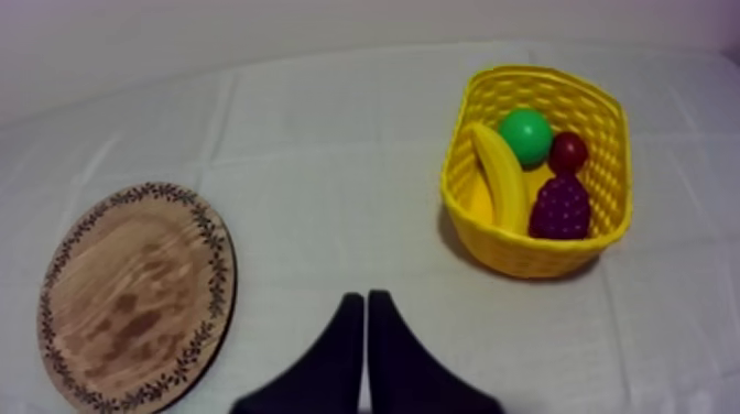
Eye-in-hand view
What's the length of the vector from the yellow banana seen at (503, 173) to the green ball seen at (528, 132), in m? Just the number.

0.057

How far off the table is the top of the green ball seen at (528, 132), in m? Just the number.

0.060

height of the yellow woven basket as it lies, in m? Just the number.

0.104

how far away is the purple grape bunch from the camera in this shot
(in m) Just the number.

0.404

